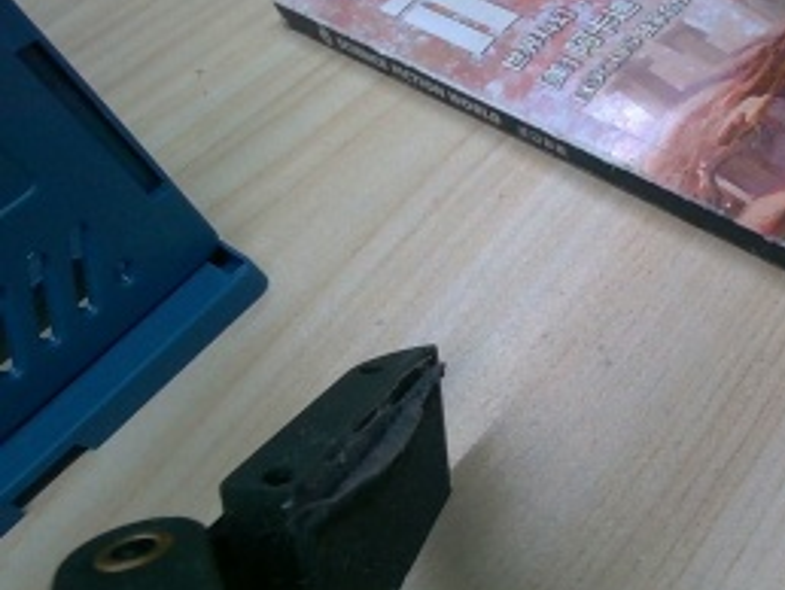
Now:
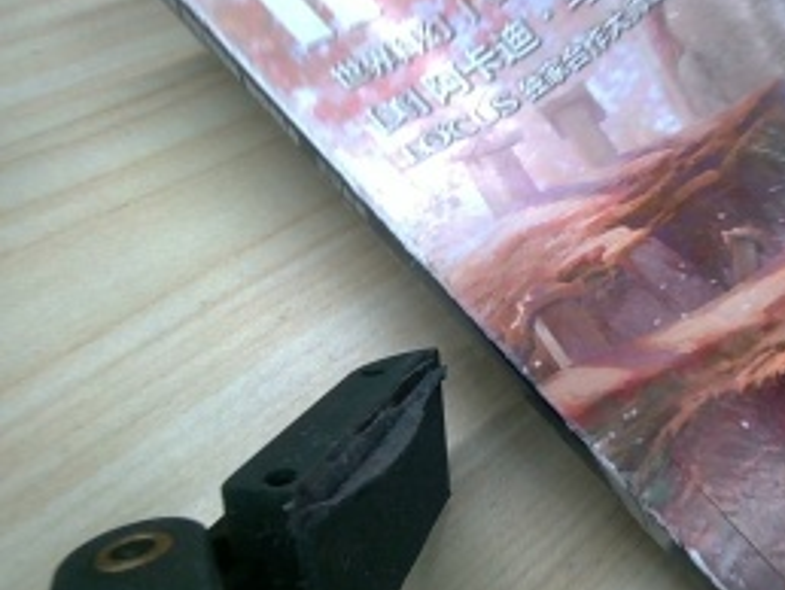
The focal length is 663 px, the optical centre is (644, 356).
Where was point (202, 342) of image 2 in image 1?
[447, 227]
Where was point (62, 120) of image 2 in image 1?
[269, 95]
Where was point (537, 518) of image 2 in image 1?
[765, 294]
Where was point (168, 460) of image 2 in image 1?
[459, 313]
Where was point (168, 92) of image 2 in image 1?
[338, 55]
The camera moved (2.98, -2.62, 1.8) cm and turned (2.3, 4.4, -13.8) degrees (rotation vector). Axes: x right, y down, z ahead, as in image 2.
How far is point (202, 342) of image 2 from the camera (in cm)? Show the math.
Match in image 1: (447, 227)
Lens distortion: small
Without the rotation = (447, 227) rotated by (-2.3, -4.4, 13.8) degrees = (427, 201)
Parallax in x = 427 - 202 = 225 px
Pixels from centre = 427 - 644 = -217 px
Depth = (focal length * move right - pixels from centre * move ahead) / parallax = (663 * 2.98 - (-217) * 1.8) / 225 = (1975.74 - (-390.6)) / 225 = 2366.34 / 225 = 10.5 cm
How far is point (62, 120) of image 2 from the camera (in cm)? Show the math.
Match in image 1: (269, 95)
Lens distortion: small
Without the rotation = (269, 95) rotated by (-2.3, -4.4, 13.8) degrees = (280, 25)
Parallax in x = 280 - 62 = 218 px
Pixels from centre = 280 - 644 = -364 px
Depth = (focal length * move right - pixels from centre * move ahead) / parallax = (663 * 2.98 - (-364) * 1.8) / 218 = (1975.74 - (-655.2)) / 218 = 2630.94 / 218 = 12.1 cm
